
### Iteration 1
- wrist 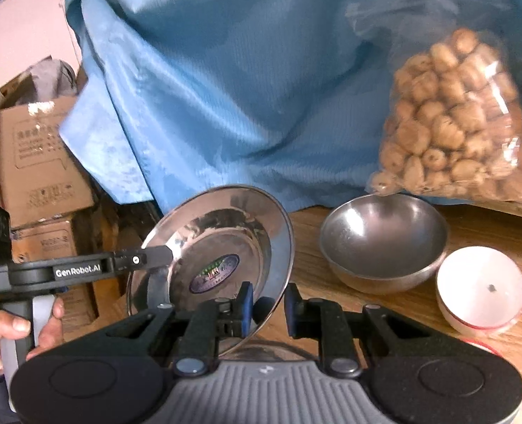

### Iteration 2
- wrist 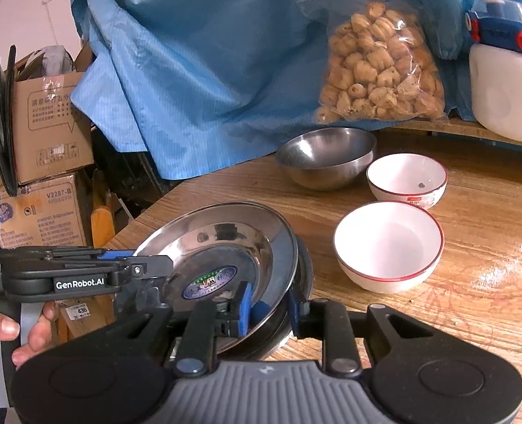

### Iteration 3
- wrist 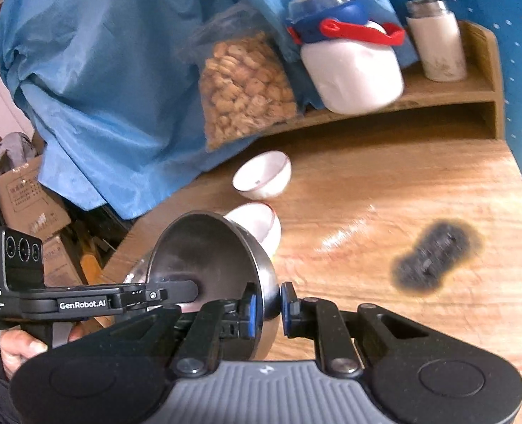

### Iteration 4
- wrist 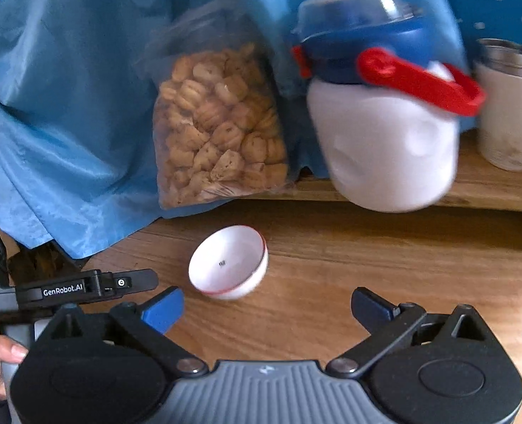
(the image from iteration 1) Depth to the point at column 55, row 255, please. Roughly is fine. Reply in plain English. The point at column 55, row 255 sits 34 cm from the camera.
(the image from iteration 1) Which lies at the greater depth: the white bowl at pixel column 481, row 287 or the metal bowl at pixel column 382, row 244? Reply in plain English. Checking the white bowl at pixel column 481, row 287 against the metal bowl at pixel column 382, row 244, the farther from the camera turns out to be the metal bowl.
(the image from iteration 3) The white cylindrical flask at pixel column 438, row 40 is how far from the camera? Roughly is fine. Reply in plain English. The white cylindrical flask at pixel column 438, row 40 appears at a camera distance of 21 cm.
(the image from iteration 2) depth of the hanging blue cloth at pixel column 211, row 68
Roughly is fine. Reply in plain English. The z-distance from the camera to the hanging blue cloth at pixel column 211, row 68 is 42 cm.
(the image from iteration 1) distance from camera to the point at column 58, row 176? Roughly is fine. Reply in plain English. The range from the camera to the point at column 58, row 176 is 34 cm.
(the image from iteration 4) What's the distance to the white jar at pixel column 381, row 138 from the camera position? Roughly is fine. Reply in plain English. The estimated depth of the white jar at pixel column 381, row 138 from the camera is 14 cm.
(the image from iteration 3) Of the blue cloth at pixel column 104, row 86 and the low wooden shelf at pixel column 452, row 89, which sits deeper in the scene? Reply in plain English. Comparing the low wooden shelf at pixel column 452, row 89 and the blue cloth at pixel column 104, row 86, the more distant object is the blue cloth.
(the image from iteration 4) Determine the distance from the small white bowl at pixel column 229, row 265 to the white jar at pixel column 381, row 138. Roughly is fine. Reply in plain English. Taking depth into account, the small white bowl at pixel column 229, row 265 and the white jar at pixel column 381, row 138 are 22 cm apart.
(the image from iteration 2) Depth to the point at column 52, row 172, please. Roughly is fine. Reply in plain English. The point at column 52, row 172 is at a depth of 38 cm.
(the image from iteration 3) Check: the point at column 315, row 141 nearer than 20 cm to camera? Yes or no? no
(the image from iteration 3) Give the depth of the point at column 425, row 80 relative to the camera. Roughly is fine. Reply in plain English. Along the camera's viewing axis, the point at column 425, row 80 is 27 cm out.
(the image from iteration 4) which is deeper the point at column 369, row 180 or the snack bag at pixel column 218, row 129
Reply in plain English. Out of the point at column 369, row 180 and the snack bag at pixel column 218, row 129, the one further from the camera is the snack bag at pixel column 218, row 129.
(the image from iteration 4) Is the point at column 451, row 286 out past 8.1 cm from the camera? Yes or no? yes
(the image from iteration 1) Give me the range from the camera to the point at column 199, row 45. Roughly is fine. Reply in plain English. Seen from the camera, the point at column 199, row 45 lies at a depth of 29 cm.
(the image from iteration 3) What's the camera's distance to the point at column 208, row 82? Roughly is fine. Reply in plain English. In camera coordinates, the point at column 208, row 82 has a depth of 36 cm.
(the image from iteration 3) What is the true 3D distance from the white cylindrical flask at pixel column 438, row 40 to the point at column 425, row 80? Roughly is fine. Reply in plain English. The real-world distance between the white cylindrical flask at pixel column 438, row 40 and the point at column 425, row 80 is approximately 7 cm.
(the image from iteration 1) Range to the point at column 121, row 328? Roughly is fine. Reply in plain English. Looking through the camera, the point at column 121, row 328 is about 7 cm away.
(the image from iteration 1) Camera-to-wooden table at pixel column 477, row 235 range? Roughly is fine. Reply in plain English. By my estimate, the wooden table at pixel column 477, row 235 is 23 cm from the camera.
